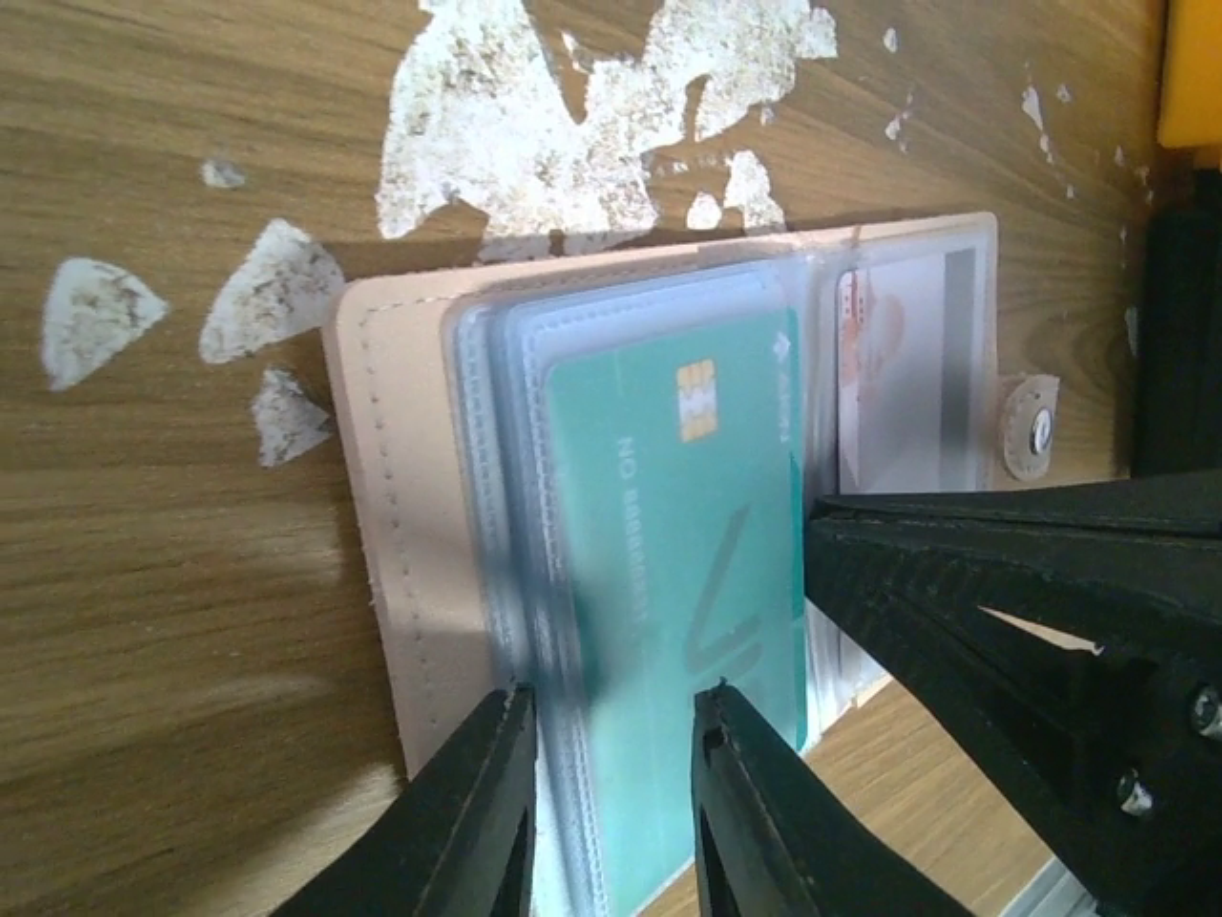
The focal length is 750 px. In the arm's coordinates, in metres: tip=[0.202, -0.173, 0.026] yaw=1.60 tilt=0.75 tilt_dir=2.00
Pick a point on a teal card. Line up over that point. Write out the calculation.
Teal card: pixel (676, 428)
Spot straight below the gripper: (570, 709)
Error right in the image ≈ 0.018 m
Error up in the image ≈ 0.037 m
Image right, in the arm's axes = (cos(yaw), sin(yaw)) = (cos(1.60), sin(1.60)) = (-0.029, 1.000)
Image up, in the arm's axes = (-sin(yaw), cos(yaw)) = (-1.000, -0.029)
Move = error right × image right + error up × image up = 0.018 × (-0.029, 1.000) + 0.037 × (-1.000, -0.029) = (-0.038, 0.017) m
Target = tip + move = (0.202, -0.173) + (-0.038, 0.017) = (0.164, -0.156) m
Distance to move = √((-0.038)² + 0.017²) = 0.042 m
Lined up already (within 0.02 m)? 0.042 ≥ 0.02, so no
